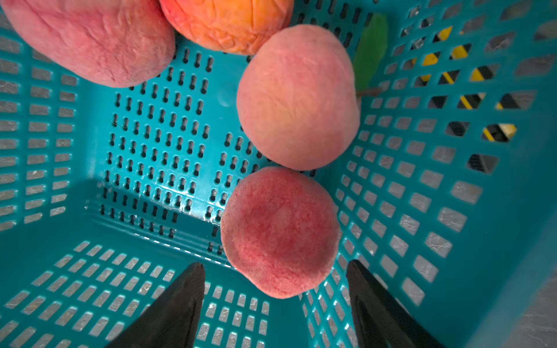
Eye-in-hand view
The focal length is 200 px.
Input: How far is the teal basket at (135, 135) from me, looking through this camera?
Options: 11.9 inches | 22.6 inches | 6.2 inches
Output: 6.2 inches
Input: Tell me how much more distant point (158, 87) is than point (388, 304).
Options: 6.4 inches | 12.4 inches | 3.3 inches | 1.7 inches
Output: 3.3 inches
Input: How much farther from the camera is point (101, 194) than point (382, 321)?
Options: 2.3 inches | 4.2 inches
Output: 4.2 inches
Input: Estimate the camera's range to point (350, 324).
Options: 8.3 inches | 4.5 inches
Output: 4.5 inches
